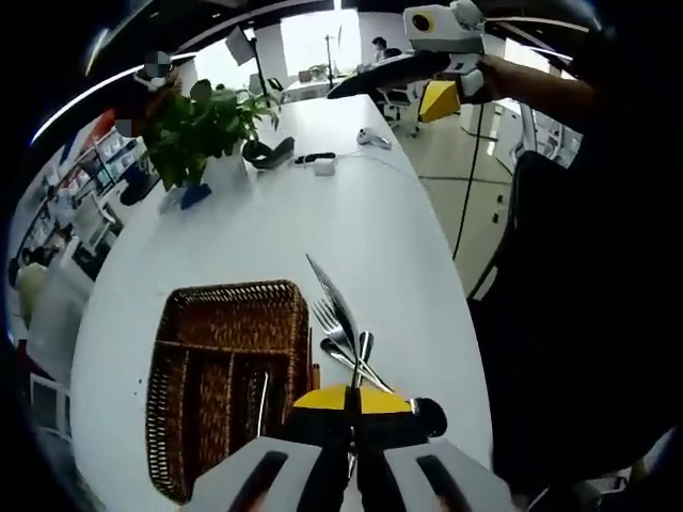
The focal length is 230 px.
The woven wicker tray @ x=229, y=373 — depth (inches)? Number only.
8.9
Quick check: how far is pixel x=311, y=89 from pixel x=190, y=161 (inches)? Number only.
110.2
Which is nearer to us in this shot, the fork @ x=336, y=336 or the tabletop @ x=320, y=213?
fork
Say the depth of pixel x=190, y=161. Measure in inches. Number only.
15.6
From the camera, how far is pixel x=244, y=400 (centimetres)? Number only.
23.6
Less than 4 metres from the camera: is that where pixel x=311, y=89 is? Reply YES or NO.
YES
